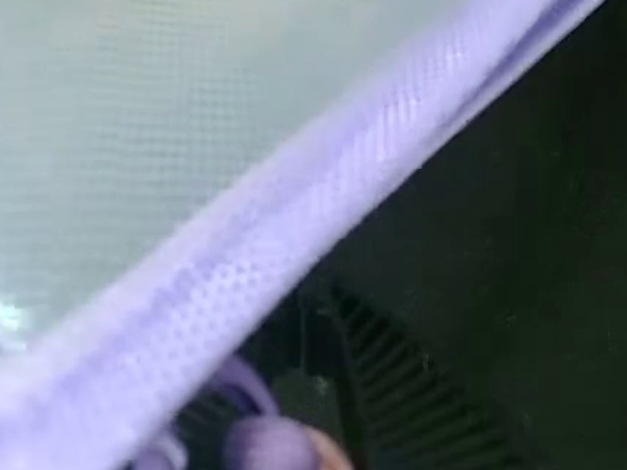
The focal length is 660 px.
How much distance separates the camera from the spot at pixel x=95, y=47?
0.170 meters
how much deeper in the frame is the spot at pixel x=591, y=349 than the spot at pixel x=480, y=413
0.182 meters
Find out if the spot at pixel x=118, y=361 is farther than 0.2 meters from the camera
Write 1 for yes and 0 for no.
0
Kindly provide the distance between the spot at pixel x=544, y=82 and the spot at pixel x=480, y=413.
0.182 meters
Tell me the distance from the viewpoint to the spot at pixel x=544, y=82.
0.229 meters
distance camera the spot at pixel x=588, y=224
0.243 meters
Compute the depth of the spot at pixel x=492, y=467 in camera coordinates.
0.068 meters
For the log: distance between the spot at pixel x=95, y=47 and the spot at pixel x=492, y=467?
0.145 meters
